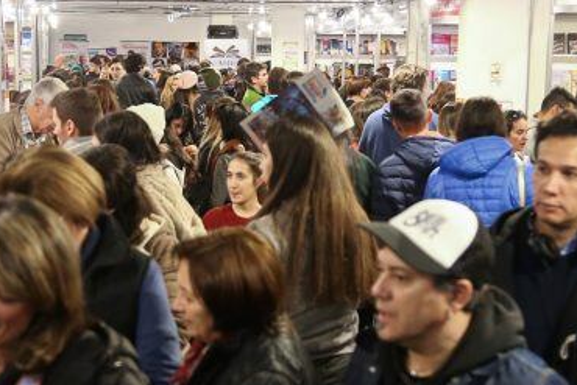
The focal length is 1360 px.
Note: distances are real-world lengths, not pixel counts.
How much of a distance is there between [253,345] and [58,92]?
4701mm

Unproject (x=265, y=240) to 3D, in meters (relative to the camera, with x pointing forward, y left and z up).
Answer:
(3.26, 0.05, -0.12)

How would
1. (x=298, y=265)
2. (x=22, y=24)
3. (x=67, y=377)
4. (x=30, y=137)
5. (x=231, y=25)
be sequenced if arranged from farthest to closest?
(x=231, y=25), (x=22, y=24), (x=30, y=137), (x=298, y=265), (x=67, y=377)

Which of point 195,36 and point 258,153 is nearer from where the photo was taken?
point 258,153

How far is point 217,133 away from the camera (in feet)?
27.0

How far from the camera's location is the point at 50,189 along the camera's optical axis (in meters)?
3.31

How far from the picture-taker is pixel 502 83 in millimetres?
14490

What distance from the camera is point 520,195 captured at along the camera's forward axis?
18.3 feet

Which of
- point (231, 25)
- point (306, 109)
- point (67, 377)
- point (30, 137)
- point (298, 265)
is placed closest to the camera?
point (67, 377)

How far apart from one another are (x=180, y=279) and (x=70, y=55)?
119ft

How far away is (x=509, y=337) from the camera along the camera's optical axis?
9.00ft

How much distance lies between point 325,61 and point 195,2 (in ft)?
13.1

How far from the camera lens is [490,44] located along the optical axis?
1466 cm

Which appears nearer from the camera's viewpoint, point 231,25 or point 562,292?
point 562,292

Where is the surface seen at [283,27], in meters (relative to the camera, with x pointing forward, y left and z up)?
(33.40, 0.14, 4.00)

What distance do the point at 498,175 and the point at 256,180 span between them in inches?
42.8

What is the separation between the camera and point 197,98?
39.7 feet

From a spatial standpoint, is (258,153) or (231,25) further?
(231,25)

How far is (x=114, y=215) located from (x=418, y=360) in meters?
1.67

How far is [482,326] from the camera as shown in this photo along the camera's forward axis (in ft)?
9.04

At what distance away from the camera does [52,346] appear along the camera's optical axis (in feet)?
8.36

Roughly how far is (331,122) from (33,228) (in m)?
3.15

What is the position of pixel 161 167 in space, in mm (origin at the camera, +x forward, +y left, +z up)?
(5653, 527, 103)
